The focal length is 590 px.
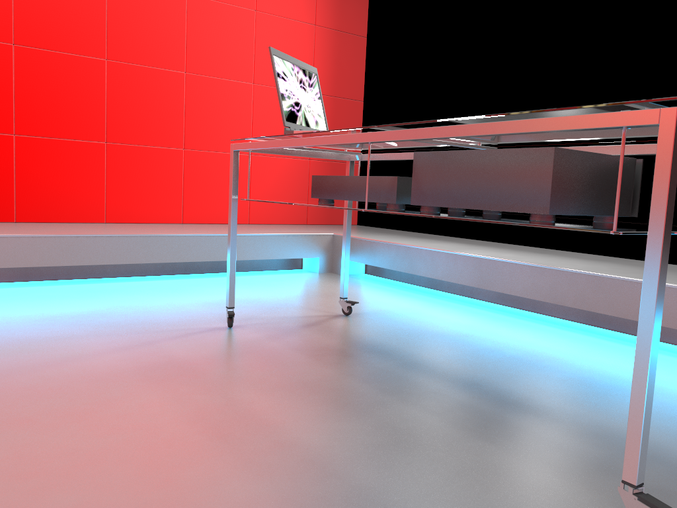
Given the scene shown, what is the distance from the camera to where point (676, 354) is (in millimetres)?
2101

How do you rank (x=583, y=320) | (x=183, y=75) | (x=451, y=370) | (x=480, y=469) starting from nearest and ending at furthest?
(x=480, y=469)
(x=451, y=370)
(x=583, y=320)
(x=183, y=75)

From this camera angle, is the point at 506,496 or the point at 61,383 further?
the point at 61,383

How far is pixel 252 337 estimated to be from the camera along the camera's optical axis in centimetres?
206

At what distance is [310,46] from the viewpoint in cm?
440

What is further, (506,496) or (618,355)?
(618,355)

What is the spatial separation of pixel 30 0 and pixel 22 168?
3.10 feet

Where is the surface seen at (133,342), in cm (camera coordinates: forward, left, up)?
(192, 67, -29)

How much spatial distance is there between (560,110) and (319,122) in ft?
3.96

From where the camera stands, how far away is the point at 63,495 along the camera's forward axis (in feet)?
3.19

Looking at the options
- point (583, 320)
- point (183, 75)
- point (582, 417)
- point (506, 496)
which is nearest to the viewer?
point (506, 496)

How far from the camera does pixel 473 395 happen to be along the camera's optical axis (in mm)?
1561

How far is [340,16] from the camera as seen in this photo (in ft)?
14.8

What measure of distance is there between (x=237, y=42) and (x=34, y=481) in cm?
357

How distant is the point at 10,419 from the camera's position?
127 centimetres

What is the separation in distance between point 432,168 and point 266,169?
9.57ft

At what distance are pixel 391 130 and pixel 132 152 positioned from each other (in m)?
2.75

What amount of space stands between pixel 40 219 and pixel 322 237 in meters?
1.68

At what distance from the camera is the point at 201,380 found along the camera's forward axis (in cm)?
158

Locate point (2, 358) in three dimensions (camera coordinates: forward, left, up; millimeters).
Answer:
(1686, 965, -299)

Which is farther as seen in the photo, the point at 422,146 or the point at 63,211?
the point at 63,211

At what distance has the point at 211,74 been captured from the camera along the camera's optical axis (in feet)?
13.0

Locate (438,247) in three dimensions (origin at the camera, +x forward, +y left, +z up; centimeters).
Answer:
(316, -54, 4)
